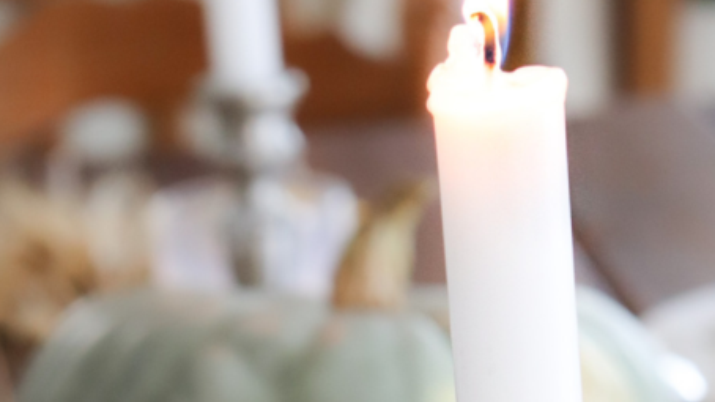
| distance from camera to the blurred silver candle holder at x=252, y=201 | 82cm |
